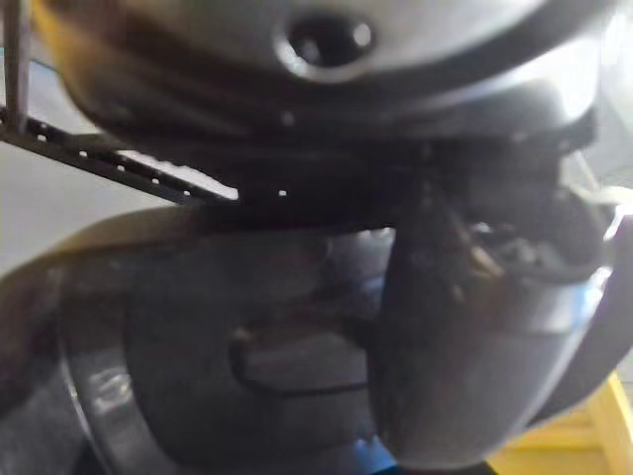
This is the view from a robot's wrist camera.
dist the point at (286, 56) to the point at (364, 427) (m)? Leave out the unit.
0.075

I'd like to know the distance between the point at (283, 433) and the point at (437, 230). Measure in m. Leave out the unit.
0.055

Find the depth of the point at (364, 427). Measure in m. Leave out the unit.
0.070

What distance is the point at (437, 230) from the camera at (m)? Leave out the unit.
0.046

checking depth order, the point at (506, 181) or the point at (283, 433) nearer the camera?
point at (506, 181)

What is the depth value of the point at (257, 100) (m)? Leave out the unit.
0.043

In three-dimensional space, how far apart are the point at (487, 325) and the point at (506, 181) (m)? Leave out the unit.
0.022

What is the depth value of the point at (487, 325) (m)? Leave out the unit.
0.044

